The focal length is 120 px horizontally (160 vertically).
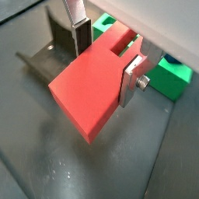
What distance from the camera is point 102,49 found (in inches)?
6.37

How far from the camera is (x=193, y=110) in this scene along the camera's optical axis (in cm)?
22.0

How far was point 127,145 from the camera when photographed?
22.3 cm

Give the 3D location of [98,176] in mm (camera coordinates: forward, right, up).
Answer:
(198, 2, -94)

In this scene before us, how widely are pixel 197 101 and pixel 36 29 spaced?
43.4 cm

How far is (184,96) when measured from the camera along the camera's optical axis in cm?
25.2

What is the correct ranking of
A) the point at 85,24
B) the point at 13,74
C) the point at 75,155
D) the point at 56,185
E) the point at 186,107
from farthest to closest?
the point at 13,74 → the point at 186,107 → the point at 75,155 → the point at 56,185 → the point at 85,24

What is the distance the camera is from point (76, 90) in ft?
0.446

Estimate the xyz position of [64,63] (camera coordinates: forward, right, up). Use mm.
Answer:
(298, -79, 67)

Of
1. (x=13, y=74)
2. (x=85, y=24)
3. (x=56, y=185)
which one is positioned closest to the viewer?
(x=85, y=24)

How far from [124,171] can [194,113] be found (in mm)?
147

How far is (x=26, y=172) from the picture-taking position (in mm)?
196

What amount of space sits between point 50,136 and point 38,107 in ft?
0.192

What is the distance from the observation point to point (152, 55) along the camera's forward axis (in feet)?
0.325

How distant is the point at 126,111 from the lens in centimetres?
25.4

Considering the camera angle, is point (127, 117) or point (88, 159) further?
point (127, 117)

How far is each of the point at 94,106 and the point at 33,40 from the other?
310 millimetres

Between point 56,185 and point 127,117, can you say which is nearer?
point 56,185

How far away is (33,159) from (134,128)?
0.188m

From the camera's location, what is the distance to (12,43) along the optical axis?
0.336m

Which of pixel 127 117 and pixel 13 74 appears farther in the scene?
pixel 13 74

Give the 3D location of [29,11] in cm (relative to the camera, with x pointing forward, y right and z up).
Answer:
(41.1, -23.0, 22.7)

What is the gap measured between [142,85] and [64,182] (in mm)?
164
